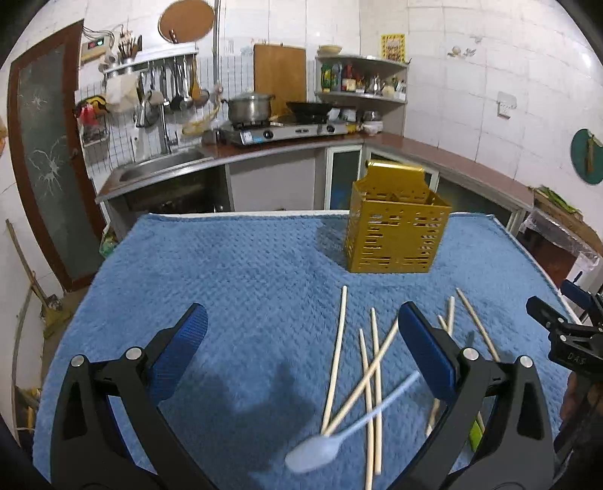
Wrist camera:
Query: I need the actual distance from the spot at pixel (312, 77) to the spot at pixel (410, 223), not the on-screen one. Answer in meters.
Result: 1.769 m
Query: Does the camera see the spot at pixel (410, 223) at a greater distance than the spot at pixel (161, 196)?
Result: no
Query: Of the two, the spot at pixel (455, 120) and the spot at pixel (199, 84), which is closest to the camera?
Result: the spot at pixel (199, 84)
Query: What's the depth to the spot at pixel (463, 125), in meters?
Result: 1.218 m
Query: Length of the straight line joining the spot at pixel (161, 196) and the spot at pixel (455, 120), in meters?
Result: 1.919 m
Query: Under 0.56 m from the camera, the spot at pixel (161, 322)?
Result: yes
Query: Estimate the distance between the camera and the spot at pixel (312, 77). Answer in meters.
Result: 1.536 m
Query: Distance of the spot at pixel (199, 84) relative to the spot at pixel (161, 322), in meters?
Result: 1.411 m
